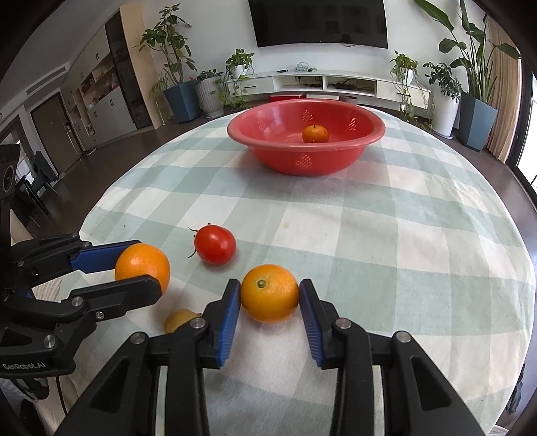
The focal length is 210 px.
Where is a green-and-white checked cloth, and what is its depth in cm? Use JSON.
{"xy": [405, 238], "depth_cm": 15.1}
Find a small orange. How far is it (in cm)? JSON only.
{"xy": [314, 133], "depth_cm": 25.2}
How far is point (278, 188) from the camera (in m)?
0.22
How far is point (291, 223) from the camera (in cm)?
18.3
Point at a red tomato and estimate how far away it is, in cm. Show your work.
Location: (215, 244)
Opposite edges: (205, 262), (223, 227)
Apparent span = √((223 − 205)² + (262 − 227)²) = 39 px
True span ≈ 3.0 cm
Depth = focal length × true span ÷ apparent span = 210 × 3.0 ÷ 39 = 16.2 cm
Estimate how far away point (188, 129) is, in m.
1.99
